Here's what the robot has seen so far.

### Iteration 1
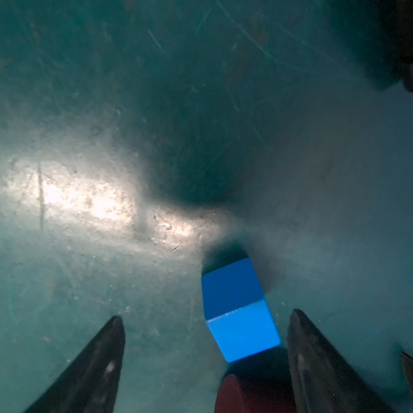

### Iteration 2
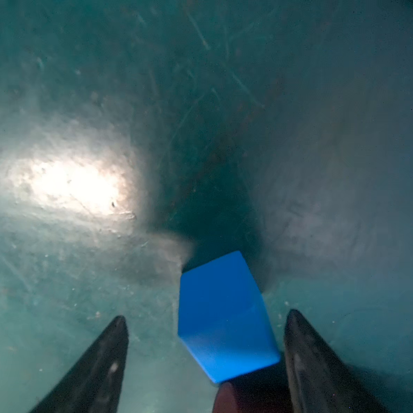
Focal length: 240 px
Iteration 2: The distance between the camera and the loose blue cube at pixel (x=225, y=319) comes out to 81 mm.
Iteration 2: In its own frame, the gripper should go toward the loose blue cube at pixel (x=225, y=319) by 10 mm to the right and 15 mm up.
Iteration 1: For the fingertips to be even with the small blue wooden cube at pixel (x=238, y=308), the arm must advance 12 mm.
